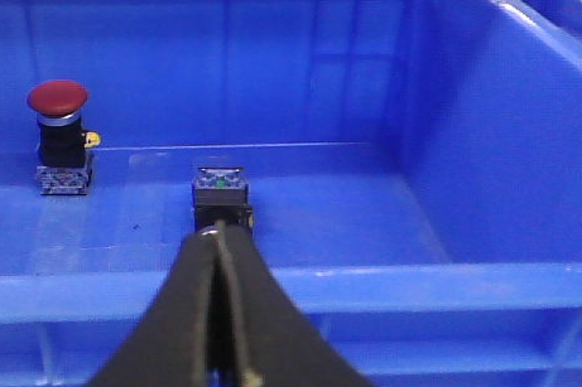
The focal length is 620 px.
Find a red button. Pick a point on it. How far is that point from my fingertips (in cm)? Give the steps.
Where the fingertips would meet: pixel (216, 276), depth ≈ 11.7 cm
Red button: pixel (59, 98), depth ≈ 39.6 cm
Ahead = object depth − fingertip depth = 39.6 − 11.7 = 27.9 cm
Right of the fingertips ≈ -9.9 cm
Down from the fingertips ≈ -3.8 cm
Total distance = √(ahead² + right² + down²) = √(27.9² + (-9.9)² + (-3.8)²) = 29.8 cm
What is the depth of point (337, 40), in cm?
43.8
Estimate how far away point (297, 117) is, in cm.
46.7
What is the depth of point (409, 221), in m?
0.41
